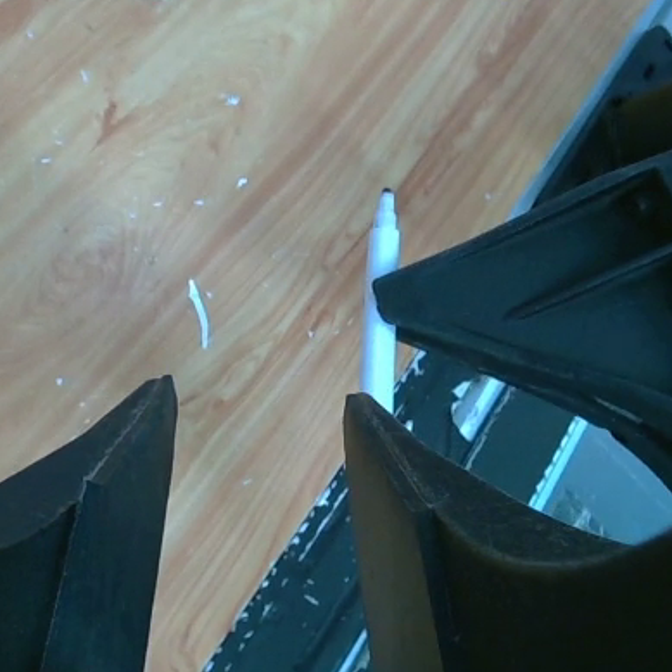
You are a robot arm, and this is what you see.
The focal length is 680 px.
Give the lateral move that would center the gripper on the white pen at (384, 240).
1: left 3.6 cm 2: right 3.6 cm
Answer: 2: right 3.6 cm
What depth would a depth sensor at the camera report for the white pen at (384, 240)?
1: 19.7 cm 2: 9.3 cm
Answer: 1: 19.7 cm
